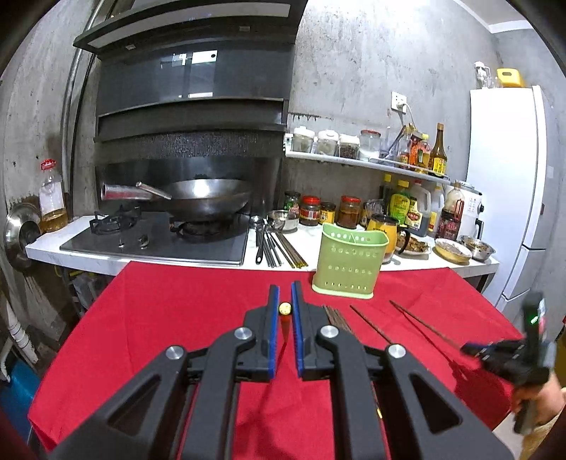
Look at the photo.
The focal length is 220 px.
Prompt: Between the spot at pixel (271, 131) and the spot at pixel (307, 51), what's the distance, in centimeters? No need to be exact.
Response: 42 cm

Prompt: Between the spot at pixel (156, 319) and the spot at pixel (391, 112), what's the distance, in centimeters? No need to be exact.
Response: 113 cm

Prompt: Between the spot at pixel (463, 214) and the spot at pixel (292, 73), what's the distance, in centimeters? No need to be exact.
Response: 98 cm

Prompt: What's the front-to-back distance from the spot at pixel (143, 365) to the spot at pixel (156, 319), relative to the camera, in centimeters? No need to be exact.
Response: 9 cm

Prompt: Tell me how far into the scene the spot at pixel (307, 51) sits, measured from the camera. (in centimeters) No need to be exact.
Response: 67 cm

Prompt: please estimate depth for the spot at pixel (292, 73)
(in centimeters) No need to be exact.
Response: 71 cm

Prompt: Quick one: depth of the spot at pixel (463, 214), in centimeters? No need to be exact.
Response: 76 cm

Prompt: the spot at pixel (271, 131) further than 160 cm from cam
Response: No

